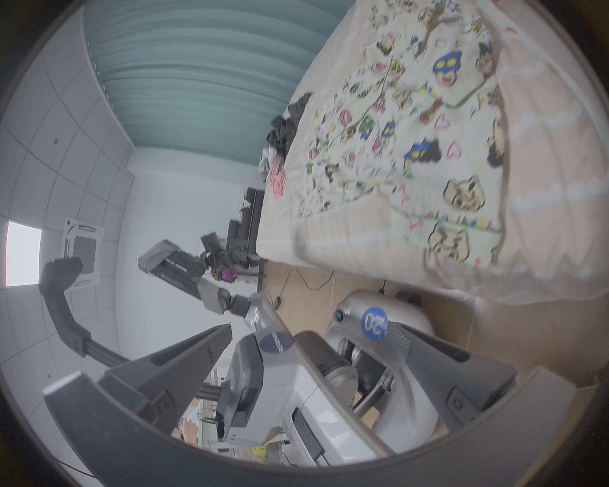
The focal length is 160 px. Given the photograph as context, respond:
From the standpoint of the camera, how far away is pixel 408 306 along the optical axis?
0.380 metres

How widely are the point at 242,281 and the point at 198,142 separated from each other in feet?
7.917

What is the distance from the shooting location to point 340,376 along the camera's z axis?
280 millimetres

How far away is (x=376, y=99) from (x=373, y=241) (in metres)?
0.298

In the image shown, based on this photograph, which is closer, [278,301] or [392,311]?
[392,311]

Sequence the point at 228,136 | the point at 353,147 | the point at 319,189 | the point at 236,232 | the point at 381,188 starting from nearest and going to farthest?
the point at 381,188 → the point at 353,147 → the point at 319,189 → the point at 228,136 → the point at 236,232

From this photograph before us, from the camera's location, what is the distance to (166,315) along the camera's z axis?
6.916 ft

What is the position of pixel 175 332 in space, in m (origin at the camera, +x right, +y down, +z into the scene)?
(-2.203, 1.506, 2.148)

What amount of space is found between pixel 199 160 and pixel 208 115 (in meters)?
1.007

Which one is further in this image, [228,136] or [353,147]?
[228,136]

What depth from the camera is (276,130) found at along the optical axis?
2.685 feet

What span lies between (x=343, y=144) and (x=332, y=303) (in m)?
0.936

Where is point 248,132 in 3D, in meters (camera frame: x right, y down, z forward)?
(-0.773, -1.535, 1.958)

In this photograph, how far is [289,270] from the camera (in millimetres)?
1821

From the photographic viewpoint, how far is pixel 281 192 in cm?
88.2

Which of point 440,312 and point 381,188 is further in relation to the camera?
point 440,312

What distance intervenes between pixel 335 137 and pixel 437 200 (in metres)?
0.341

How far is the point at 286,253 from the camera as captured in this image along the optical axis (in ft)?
2.351

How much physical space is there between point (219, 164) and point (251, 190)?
0.736 meters

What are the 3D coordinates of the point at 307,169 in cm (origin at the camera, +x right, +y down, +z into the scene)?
(1.0, -26.9, 56.9)

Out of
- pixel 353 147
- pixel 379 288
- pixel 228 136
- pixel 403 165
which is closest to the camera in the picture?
pixel 403 165

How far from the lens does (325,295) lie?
113.2cm

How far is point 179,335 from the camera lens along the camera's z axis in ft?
7.096
